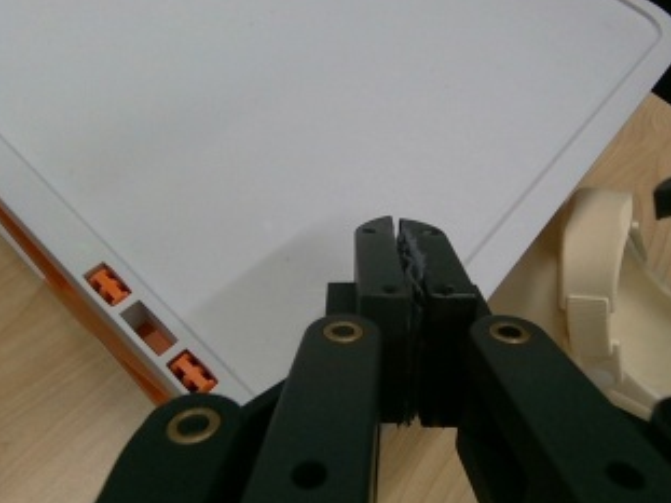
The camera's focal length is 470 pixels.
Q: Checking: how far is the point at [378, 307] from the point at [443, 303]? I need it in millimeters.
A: I'd say 11 mm.
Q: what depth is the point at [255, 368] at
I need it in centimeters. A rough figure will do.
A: Around 9 cm.
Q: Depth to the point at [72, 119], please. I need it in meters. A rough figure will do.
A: Roughly 0.12 m from the viewpoint.
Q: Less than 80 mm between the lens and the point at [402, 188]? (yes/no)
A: no
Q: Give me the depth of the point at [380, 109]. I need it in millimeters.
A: About 140 mm.
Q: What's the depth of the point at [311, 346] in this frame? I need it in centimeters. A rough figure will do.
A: The depth is 7 cm.
